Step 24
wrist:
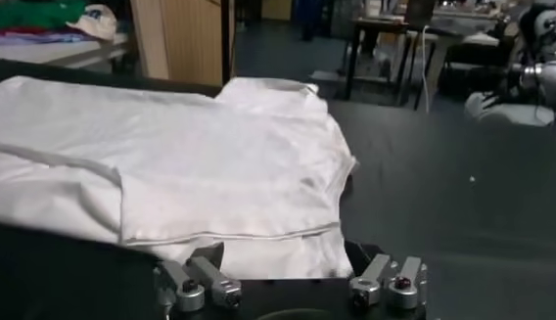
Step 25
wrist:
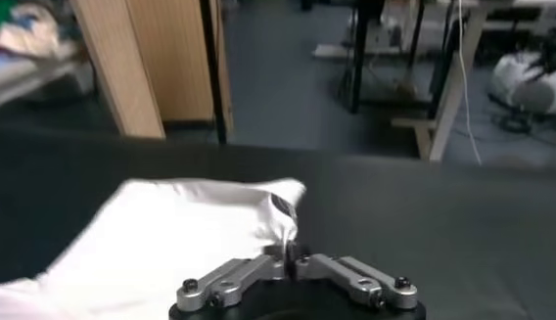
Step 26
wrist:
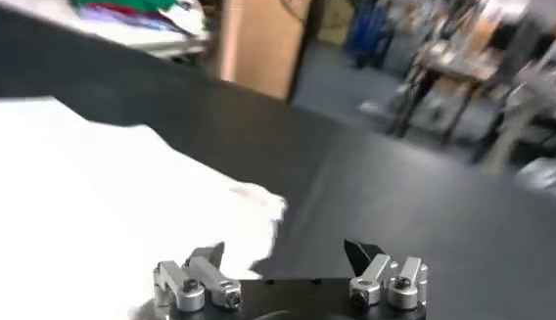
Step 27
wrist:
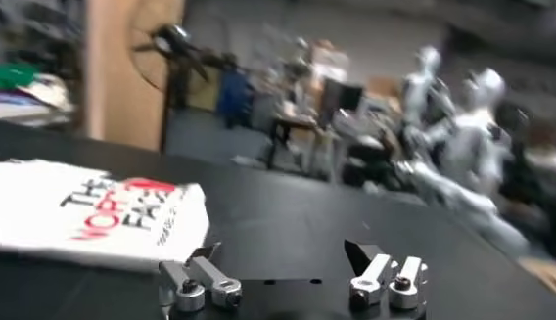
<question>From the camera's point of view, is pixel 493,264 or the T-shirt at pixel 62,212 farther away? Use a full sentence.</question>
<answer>Ranking the T-shirt at pixel 62,212 and pixel 493,264 by depth, the farther comes out as pixel 493,264.</answer>
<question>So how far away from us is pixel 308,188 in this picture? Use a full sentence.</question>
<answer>The distance from the camera to pixel 308,188 is 69.9 cm.</answer>
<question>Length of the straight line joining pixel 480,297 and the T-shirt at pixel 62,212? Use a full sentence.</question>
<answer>The estimated distance from the T-shirt at pixel 62,212 to pixel 480,297 is 51.7 cm.</answer>
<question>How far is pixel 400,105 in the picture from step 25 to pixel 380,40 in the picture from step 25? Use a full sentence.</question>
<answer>As the crow flies, pixel 400,105 in the picture from step 25 to pixel 380,40 in the picture from step 25 is 130.2 cm.</answer>
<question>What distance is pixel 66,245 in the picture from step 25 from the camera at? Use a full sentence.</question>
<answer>Pixel 66,245 in the picture from step 25 has a depth from the camera of 25.4 cm.</answer>
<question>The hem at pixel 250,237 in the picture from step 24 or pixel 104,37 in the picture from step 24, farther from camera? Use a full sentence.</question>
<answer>Between the hem at pixel 250,237 in the picture from step 24 and pixel 104,37 in the picture from step 24, the more distant from the lens is pixel 104,37 in the picture from step 24.</answer>
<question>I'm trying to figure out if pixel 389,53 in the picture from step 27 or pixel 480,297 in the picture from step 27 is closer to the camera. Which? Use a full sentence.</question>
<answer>Comparing pixel 389,53 in the picture from step 27 and pixel 480,297 in the picture from step 27, the smaller distance from the camera belongs to pixel 480,297 in the picture from step 27.</answer>
